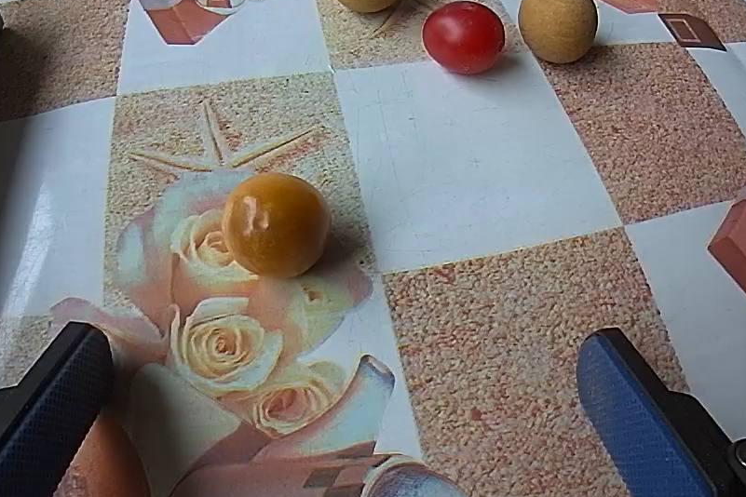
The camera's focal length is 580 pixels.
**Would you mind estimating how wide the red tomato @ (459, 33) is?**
2.2 centimeters

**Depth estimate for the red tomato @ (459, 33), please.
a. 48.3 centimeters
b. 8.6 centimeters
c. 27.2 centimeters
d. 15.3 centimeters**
d.

